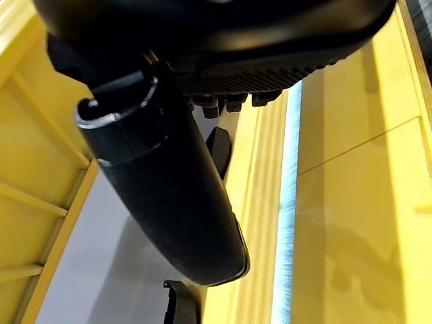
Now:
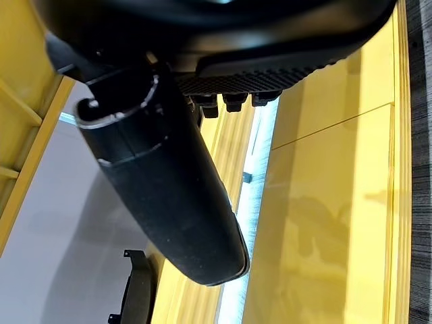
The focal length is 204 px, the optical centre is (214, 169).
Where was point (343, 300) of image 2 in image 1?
out of view
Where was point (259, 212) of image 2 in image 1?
[293, 243]
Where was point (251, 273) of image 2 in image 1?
[293, 310]
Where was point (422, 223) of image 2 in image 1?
out of view
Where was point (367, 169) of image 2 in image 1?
[407, 183]
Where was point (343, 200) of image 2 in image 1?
[386, 219]
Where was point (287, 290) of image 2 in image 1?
out of view
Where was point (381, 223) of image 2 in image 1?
out of view
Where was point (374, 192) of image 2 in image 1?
[419, 206]
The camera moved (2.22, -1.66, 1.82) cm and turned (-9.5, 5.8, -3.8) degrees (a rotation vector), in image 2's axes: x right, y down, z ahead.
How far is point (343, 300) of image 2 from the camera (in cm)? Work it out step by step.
Match in image 1: out of view, so can't triangulate
Depth by eye ≈ 37.4 cm
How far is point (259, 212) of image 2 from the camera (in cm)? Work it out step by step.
Match in image 1: (293, 243)
Lens distortion: small
Without the rotation = (293, 243) rotated by (9.5, -5.8, 3.8) degrees = (264, 209)
Parallax in x = 264 - 259 = 5 px, too small to triangulate
Depth by eye ≈ 75.9 cm
